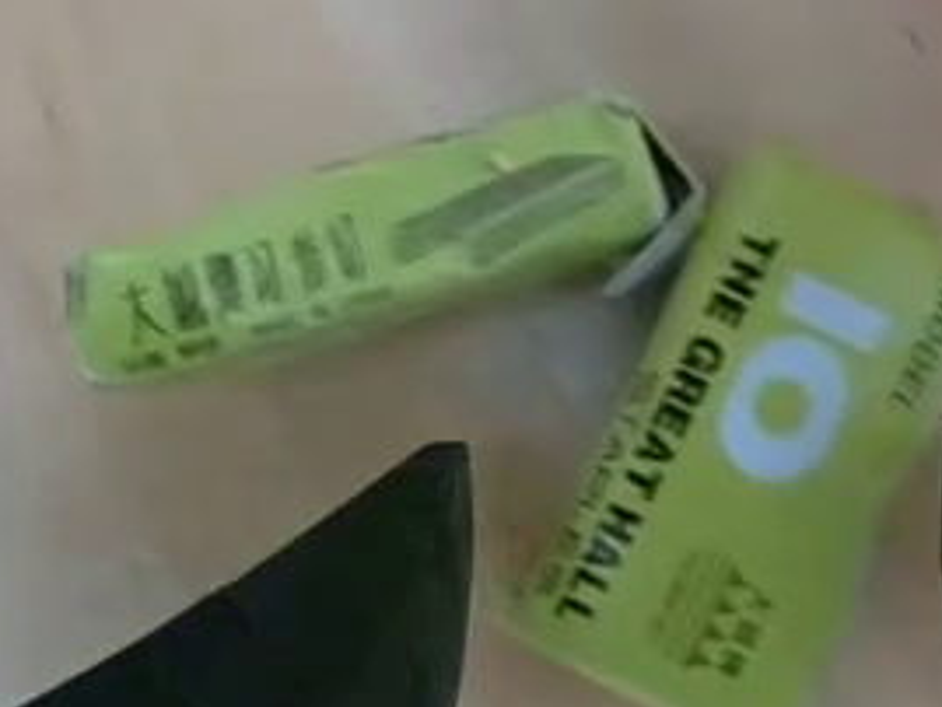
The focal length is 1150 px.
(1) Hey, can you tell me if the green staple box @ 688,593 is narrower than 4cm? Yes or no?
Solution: yes
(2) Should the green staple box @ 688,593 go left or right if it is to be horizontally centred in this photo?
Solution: left
